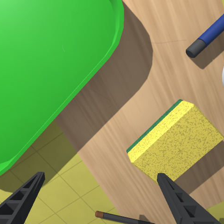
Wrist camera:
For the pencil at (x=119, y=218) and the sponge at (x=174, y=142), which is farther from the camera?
the pencil
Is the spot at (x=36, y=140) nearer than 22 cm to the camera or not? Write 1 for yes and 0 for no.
1
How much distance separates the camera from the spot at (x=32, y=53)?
15 cm
